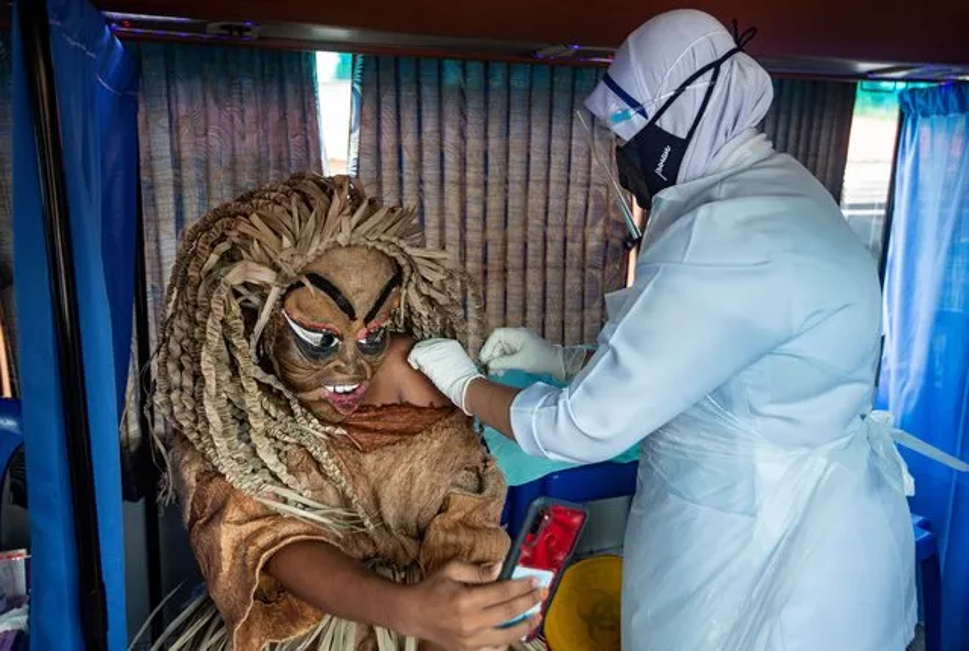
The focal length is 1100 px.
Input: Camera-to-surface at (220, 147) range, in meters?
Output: 2.10 meters
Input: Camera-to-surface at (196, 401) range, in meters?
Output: 1.48 meters
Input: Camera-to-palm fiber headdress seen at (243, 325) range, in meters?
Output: 1.47 meters
